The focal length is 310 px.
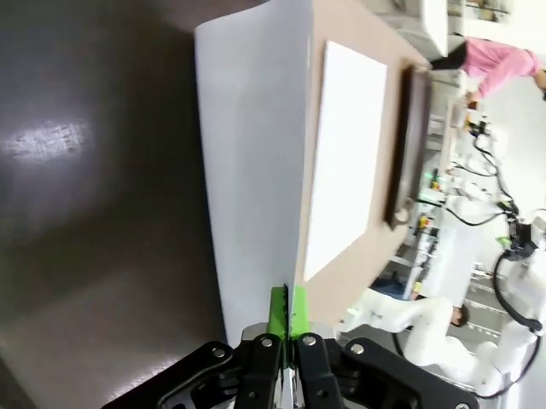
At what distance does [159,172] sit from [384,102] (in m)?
0.450

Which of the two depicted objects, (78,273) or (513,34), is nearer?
(78,273)

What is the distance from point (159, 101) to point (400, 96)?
559mm

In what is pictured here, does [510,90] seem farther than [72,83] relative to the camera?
Yes

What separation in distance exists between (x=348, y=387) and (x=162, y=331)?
17.0 cm

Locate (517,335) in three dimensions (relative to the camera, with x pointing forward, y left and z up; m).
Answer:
(0.702, -0.791, -0.413)

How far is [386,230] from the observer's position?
743 millimetres

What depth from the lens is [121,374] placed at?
0.621 ft

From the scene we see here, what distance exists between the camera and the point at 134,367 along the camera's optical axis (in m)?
0.199

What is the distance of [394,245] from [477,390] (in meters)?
0.649

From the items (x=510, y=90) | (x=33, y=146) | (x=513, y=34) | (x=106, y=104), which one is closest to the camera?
(x=33, y=146)

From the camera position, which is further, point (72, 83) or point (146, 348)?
point (146, 348)

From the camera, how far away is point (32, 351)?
0.128 meters

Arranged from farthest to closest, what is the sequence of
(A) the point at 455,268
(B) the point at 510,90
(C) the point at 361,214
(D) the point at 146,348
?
1. (B) the point at 510,90
2. (A) the point at 455,268
3. (C) the point at 361,214
4. (D) the point at 146,348

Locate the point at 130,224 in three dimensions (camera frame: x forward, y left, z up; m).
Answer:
(0.175, 0.086, -0.011)

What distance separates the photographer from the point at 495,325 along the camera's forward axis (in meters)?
3.948

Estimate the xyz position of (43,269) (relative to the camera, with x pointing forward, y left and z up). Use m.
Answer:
(0.133, 0.124, -0.034)

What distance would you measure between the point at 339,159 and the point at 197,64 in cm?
27.1

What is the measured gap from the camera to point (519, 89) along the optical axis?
3.620 meters

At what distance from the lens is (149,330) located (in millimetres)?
205

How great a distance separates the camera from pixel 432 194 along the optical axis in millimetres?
2235

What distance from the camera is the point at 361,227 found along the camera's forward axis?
22.03 inches

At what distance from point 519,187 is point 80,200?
571.9 cm
